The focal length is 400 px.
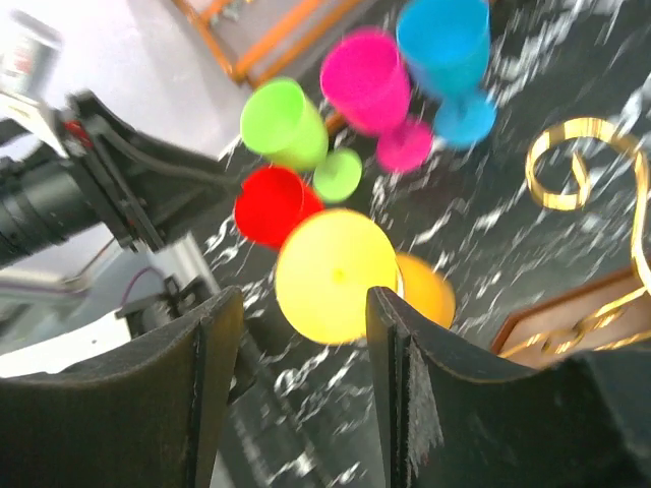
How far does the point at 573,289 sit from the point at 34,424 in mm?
460

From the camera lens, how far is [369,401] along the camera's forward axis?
1.557 ft

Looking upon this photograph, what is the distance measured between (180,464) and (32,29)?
0.805 feet

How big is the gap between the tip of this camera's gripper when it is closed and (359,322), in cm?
7.6

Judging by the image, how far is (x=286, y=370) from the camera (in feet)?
1.75

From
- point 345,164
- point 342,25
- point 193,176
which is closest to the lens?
point 193,176

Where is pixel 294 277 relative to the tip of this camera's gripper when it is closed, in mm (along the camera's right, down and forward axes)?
(-11, 1, 92)

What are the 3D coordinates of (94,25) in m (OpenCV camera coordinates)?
(-0.288, -0.275, 0.490)

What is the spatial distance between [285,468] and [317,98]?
525mm

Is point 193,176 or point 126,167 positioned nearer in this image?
point 126,167

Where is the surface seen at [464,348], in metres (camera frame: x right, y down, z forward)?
(0.029, 0.021, 0.084)

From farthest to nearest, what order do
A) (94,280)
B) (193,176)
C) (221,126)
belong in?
(94,280) → (221,126) → (193,176)

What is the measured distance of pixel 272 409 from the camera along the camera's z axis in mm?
532

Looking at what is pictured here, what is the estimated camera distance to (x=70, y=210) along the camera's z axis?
0.27 meters

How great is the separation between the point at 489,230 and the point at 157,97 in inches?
20.01

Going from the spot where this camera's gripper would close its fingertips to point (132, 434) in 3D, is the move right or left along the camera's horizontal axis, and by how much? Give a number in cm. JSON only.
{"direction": "left", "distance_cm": 2.3}

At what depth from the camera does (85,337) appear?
45.3 cm

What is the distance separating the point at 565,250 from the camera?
42.1 cm

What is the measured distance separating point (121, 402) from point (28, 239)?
0.27 m

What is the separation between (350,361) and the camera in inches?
19.57

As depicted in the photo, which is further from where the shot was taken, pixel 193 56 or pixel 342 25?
pixel 342 25

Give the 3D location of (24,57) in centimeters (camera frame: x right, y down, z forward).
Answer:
(-16.7, -10.5, 21.9)

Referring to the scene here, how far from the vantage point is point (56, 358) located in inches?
17.13

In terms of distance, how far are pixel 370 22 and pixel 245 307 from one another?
0.47 m

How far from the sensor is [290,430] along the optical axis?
20.20 inches

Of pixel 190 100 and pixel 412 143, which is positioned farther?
pixel 190 100

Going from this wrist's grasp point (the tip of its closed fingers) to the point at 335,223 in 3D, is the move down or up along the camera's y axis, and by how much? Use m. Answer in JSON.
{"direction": "up", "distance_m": 0.031}
